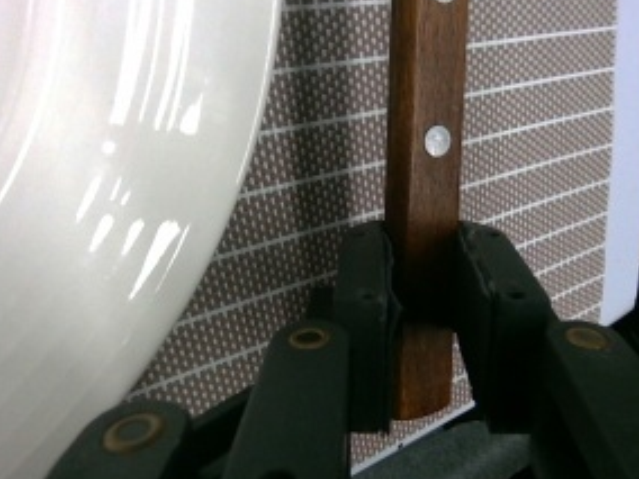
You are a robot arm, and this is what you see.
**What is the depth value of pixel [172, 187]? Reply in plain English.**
2.9 in.

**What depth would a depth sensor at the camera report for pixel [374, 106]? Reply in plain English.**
It's about 4.8 in away.

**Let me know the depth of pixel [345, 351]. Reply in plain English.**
2.6 in or so.

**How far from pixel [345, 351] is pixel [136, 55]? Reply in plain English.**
Approximately 1.9 in.

